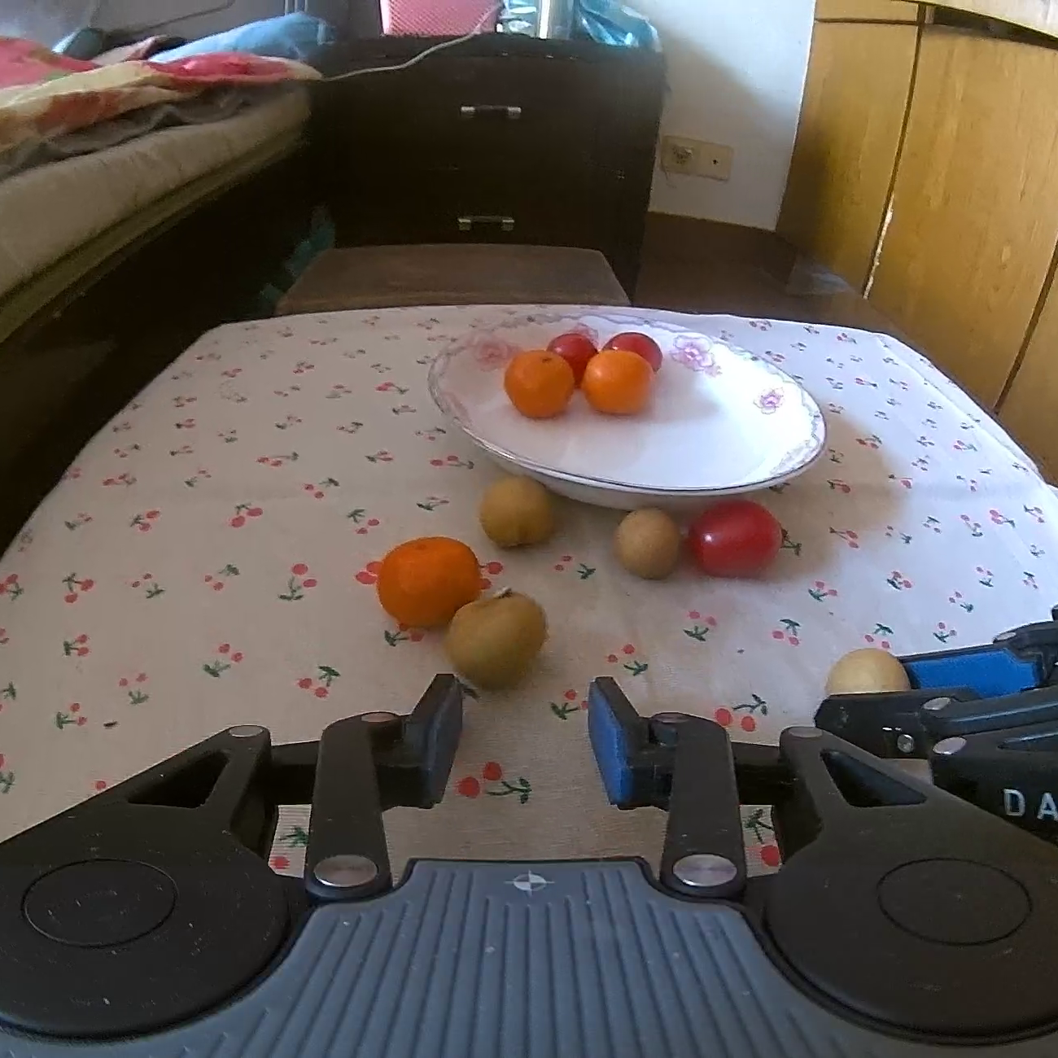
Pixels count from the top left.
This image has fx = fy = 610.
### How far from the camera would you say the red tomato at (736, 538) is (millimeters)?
212 mm

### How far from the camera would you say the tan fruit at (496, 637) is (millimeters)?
167 mm

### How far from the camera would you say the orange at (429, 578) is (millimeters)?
183 mm

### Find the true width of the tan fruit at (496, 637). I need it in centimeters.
2.6 cm

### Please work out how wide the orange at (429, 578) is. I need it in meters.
0.033 m

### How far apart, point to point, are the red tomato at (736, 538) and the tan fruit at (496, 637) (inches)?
3.9 in

